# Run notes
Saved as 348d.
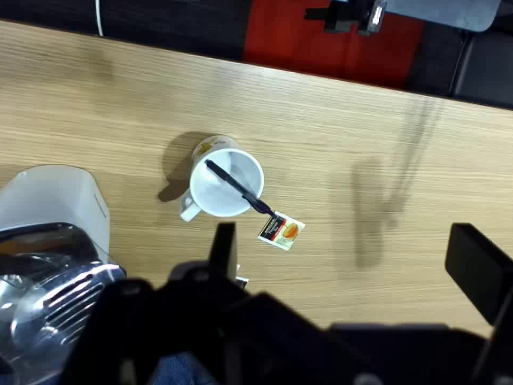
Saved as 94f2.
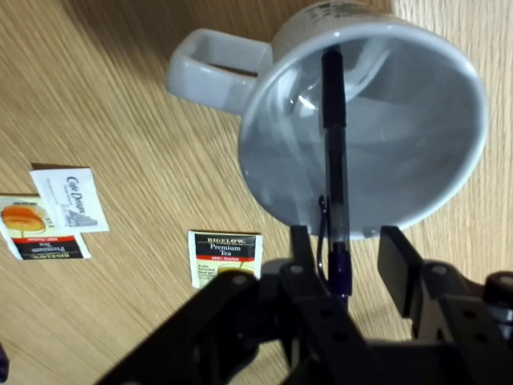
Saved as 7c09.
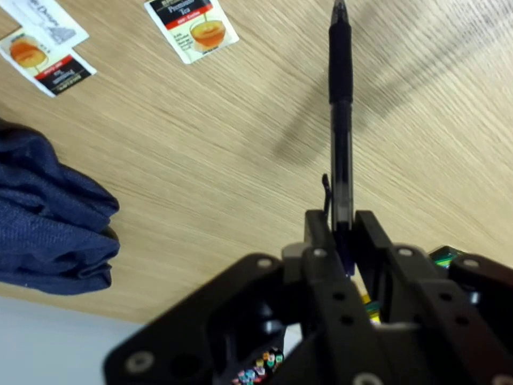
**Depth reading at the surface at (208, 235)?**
about 59.7 cm

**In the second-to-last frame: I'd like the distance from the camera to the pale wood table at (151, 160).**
about 25.3 cm

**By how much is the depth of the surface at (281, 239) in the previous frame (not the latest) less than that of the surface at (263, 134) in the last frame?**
14.2 cm

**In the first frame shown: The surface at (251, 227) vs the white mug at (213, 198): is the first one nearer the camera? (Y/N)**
N

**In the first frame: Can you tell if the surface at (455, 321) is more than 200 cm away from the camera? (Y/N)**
N

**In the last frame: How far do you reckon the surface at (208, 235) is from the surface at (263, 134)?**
about 22.0 cm

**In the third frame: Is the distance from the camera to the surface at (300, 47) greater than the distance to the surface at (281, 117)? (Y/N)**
N

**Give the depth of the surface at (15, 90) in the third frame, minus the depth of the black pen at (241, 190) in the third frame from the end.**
-13.5 cm

